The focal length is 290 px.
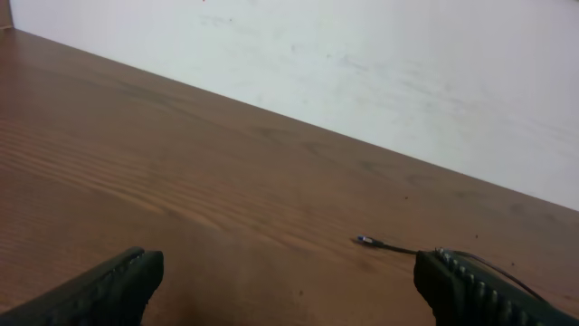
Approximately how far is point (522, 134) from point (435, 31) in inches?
11.58

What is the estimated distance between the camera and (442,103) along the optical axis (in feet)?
1.893

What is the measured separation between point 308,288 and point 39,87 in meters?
0.482

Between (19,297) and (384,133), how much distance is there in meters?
0.583

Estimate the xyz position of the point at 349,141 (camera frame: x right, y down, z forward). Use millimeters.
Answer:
(118, -45, 601)

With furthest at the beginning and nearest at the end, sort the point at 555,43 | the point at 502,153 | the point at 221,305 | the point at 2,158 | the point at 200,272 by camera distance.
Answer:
the point at 502,153
the point at 555,43
the point at 2,158
the point at 200,272
the point at 221,305

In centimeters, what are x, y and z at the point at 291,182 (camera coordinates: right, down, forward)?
(-0.1, 2.7, 42.6)

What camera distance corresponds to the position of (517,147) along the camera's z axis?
2.016 feet

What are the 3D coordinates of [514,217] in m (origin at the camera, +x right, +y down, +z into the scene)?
(0.418, 0.102, 0.546)

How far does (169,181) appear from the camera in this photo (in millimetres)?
351

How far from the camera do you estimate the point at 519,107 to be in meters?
0.574

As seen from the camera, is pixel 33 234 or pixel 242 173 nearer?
pixel 33 234

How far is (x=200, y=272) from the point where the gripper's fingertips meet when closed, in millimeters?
201

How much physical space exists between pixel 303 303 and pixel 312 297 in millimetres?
12

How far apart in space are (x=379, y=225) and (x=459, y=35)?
0.377 m

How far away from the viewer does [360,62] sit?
54.7 centimetres

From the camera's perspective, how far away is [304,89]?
0.577 metres

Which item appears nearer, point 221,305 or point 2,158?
point 221,305

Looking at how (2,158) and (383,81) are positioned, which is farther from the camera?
(383,81)

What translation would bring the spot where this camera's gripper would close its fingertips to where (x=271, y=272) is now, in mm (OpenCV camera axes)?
(-19, 73, 194)

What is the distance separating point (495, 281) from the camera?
0.070 meters

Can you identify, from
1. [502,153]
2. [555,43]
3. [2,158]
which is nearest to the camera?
[2,158]

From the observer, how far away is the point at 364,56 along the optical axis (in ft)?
1.778

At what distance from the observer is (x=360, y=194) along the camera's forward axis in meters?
0.453

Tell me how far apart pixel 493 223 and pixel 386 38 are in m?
0.375

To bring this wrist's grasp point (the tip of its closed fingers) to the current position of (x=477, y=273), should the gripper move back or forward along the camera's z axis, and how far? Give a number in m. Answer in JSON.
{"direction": "back", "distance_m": 0.021}

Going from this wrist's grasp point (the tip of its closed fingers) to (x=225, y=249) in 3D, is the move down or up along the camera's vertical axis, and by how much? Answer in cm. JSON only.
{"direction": "down", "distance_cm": 5.3}
